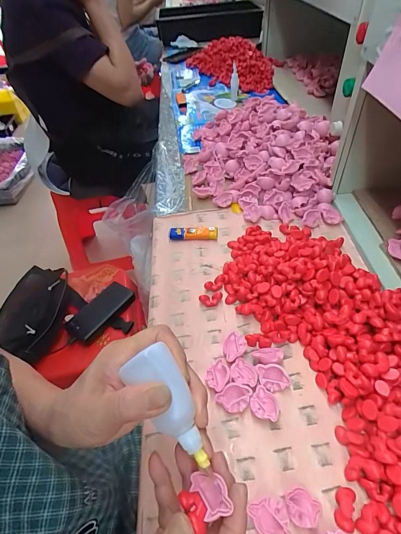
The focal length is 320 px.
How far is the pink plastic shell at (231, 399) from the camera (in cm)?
33.8
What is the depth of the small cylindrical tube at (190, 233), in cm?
51.8
